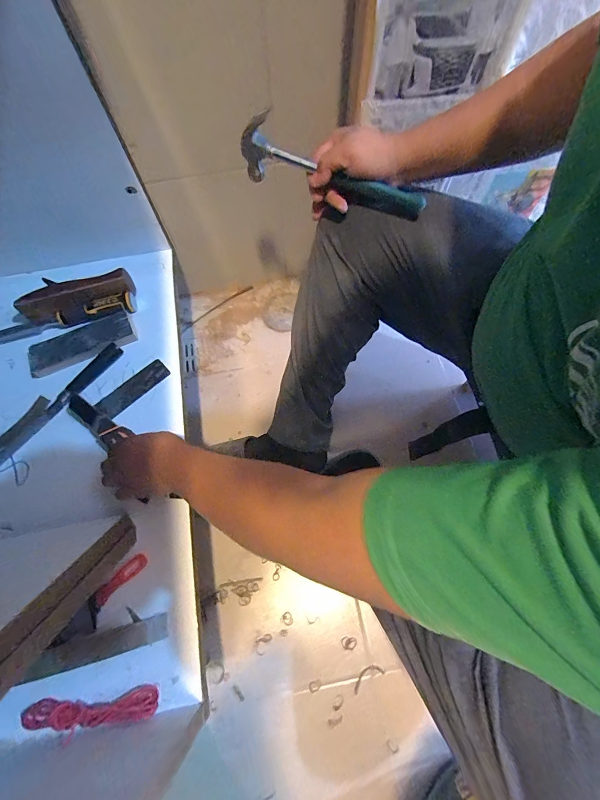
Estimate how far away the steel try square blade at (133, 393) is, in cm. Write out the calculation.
Endpoints: (100, 414), (165, 366)
Actual size: about 14.0 cm
Size in pixels = sqrt((165 - 100)^2 + (414 - 366)^2) = 81 px
Focal length: about 340 px
Depth = focal length * actual size / size in pixels = 340 * 14.0 / 81 = 58.8 cm
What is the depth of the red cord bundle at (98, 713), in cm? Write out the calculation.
Endpoints: (20, 720), (158, 701)
Actual size: about 16.4 cm
Size in pixels = sqrt((158 - 20)^2 + (720 - 701)^2) = 139 px
Depth = focal length * actual size / size in pixels = 340 * 16.4 / 139 = 40.1 cm
